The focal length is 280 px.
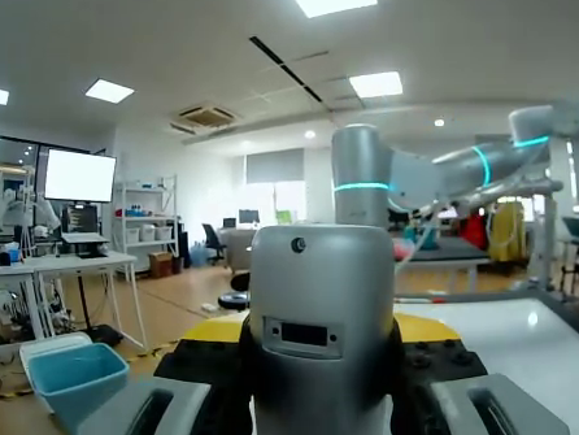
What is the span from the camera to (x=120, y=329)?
1.871 m

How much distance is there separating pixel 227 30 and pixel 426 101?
9.503ft

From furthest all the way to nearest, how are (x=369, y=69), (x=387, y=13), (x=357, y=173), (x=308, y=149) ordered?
(x=308, y=149) → (x=369, y=69) → (x=387, y=13) → (x=357, y=173)

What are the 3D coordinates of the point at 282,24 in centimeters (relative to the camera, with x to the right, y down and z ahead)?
(-11.6, -165.2, 194.6)

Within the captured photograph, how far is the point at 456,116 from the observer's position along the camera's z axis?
350.1cm

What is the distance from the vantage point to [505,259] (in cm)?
304.4

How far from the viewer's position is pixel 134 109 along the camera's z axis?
3524 millimetres

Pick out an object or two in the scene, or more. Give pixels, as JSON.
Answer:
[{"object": "inspection probe", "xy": [323, 377]}]

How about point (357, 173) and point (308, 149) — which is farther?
point (308, 149)

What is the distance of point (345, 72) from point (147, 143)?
376.6 cm

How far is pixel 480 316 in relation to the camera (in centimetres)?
52.7

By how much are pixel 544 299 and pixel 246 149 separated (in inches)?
225.16

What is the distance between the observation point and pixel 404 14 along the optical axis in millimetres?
1675

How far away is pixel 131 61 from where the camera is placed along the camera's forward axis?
2.259m

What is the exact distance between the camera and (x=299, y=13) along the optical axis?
179.5 centimetres

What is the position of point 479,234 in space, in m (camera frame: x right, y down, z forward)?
(2.587, 0.280, 3.126)

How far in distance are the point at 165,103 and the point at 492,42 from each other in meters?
4.150

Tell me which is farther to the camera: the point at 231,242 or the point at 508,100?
the point at 231,242
